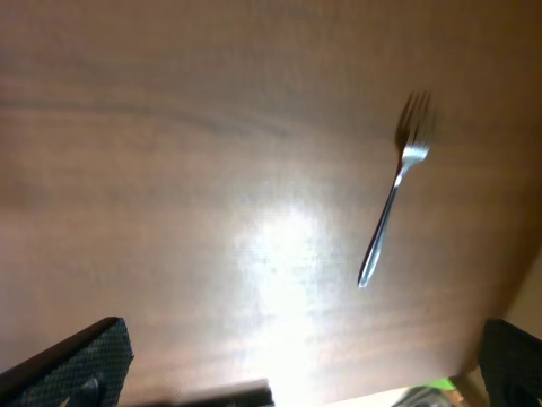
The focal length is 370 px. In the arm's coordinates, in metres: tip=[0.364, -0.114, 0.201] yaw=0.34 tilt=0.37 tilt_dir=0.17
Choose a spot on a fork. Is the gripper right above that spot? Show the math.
Fork: at (414, 128)
Going straight down, the gripper lands at: (201, 123)
Offset right in the image ≈ 0.187 m
Offset up in the image ≈ -0.022 m
Image right, in the arm's axes = (cos(yaw), sin(yaw)) = (cos(0.34), sin(0.34)) = (0.943, 0.333)
Image up, in the arm's axes = (-sin(yaw), cos(yaw)) = (-0.333, 0.943)
Move = offset right * image right + offset up * image up = 0.187 * (0.943, 0.333) + (-0.022) * (-0.333, 0.943) = (0.184, 0.042) m
Target = tip + move = (0.364, -0.114) + (0.184, 0.042) = (0.548, -0.072) m
Length of the move = sqrt(0.184^2 + 0.042^2) = 0.189 m
Lined up (within 0.02 m)? 0.189 >= 0.02, so no
